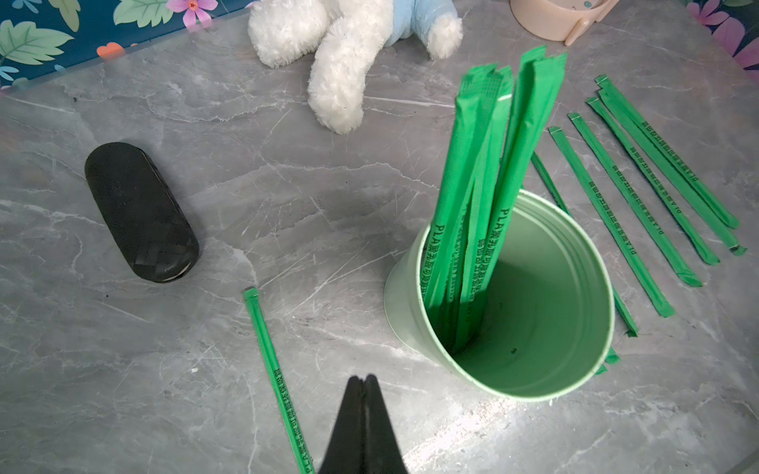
In camera coordinates, the black oblong case has a depth of 26 cm.
